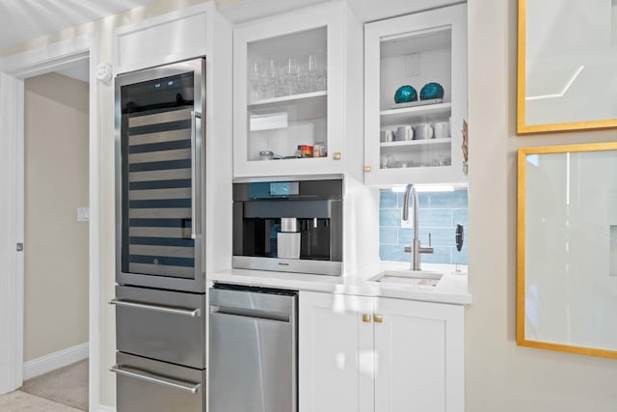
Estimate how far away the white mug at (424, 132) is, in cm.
203.7
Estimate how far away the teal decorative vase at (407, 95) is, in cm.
208.2
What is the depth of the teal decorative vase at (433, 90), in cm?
202.5
